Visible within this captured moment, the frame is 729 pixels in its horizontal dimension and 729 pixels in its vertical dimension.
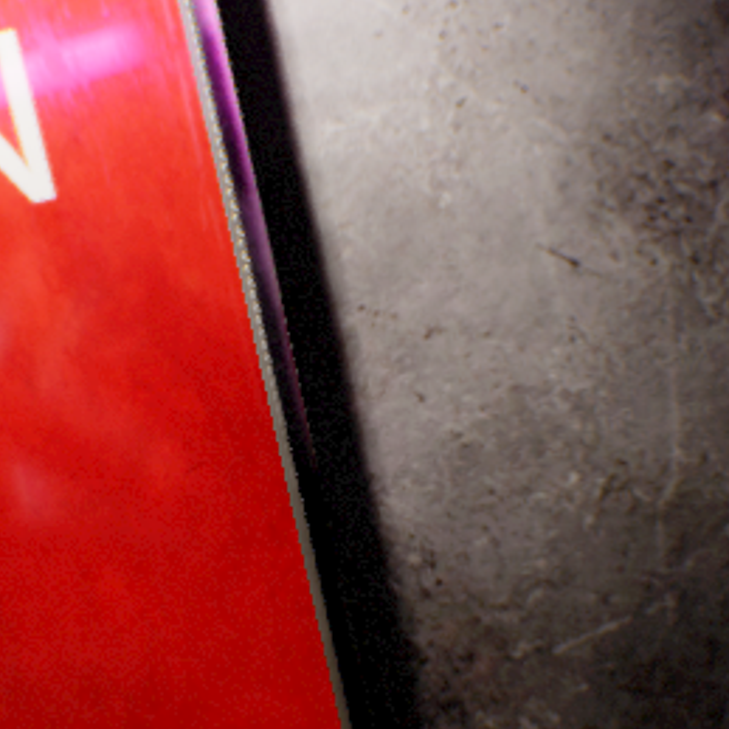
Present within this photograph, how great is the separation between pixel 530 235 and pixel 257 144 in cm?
100

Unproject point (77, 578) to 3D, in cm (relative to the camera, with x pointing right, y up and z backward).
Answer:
(-87, -65, -264)

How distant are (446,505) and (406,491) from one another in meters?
0.15

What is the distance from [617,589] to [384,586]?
844mm

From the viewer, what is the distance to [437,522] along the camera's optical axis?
3286mm

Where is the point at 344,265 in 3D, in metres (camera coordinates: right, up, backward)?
(-0.08, 0.34, -3.24)

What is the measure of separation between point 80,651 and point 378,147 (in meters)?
1.94

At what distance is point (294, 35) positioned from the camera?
316 cm

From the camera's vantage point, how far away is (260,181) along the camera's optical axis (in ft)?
10.5

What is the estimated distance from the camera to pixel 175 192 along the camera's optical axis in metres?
2.54

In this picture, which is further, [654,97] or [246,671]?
[654,97]

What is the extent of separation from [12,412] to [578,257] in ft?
6.37

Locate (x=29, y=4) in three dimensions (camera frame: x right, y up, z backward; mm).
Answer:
(-932, 988, -2512)

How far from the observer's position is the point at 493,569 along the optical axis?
3.29 metres

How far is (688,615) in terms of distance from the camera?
329 cm

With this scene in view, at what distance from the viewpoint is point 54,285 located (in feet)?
8.44

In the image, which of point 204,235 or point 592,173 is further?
point 592,173

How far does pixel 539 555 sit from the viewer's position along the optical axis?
3.28 metres

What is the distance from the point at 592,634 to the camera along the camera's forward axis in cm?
330

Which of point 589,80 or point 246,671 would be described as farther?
point 589,80

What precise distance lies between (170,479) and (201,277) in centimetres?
60
